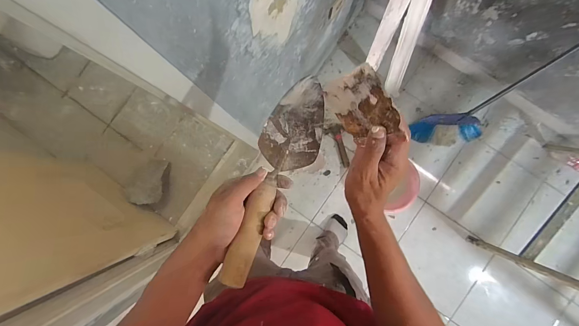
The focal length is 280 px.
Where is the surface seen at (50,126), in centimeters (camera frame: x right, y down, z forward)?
(-127.5, -19.2, 148.1)

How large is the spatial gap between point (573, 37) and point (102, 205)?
5.963 ft

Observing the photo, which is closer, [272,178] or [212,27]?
[272,178]

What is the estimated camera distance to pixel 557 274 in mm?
939

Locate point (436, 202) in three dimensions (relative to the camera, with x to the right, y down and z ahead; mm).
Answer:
(739, 200, 1397)

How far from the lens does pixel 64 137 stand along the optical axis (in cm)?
146.7

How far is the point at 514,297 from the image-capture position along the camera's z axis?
4.672ft

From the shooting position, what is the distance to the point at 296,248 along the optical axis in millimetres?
1417

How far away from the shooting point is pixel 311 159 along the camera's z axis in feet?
1.239

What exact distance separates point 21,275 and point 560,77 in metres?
1.949

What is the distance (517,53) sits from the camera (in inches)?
42.60

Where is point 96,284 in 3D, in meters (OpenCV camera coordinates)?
(-0.564, 0.355, 0.814)

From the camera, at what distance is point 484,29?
1088 millimetres

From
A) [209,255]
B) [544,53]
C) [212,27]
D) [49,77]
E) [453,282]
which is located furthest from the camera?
[49,77]

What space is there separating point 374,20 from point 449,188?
36.43 inches

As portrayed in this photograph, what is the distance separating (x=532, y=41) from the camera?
39.66 inches

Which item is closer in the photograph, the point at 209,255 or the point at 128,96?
the point at 209,255

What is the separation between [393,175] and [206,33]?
335 millimetres

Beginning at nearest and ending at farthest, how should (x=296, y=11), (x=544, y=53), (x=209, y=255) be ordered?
1. (x=209, y=255)
2. (x=296, y=11)
3. (x=544, y=53)

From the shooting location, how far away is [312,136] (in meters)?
0.383

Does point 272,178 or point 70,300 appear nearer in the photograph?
point 272,178

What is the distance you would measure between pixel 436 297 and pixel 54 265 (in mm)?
1597

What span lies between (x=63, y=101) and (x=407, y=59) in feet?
5.720
